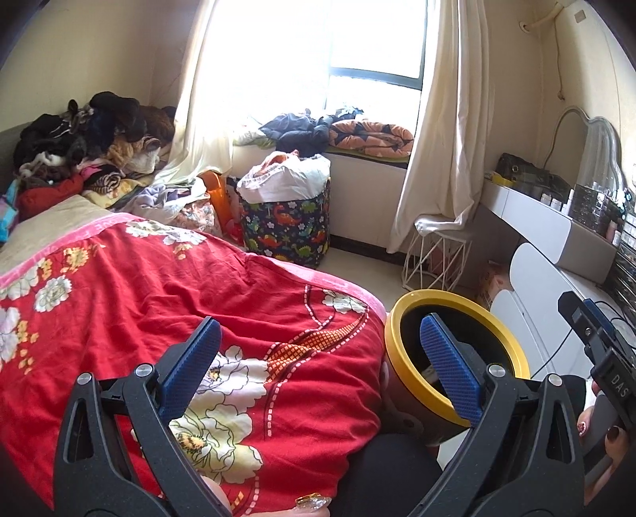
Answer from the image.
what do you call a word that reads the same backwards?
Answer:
a palindrome
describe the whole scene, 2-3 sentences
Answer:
It's a cluttered bedroom lit by a bright window with pale curtains. Clothes are heaped at the far end of the bed and along the windowsill, and a patterned bag stuffed with fabric stands below the window. A gripper with blue pads is in the foreground, with a yellow-rimmed container just beyond it.
If I'm looking through this camera, how far away is the point at (205, 362) (millimetres)?
Answer:
about 89 mm
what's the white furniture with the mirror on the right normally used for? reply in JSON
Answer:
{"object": "vanity table", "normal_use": "sitting at to do makeup and hair, and storing cosmetics"}
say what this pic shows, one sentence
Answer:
A messy bedroom seen past a gripper's two blue-padded jaws, with a bed, piles of clothes, a window and a white vanity.
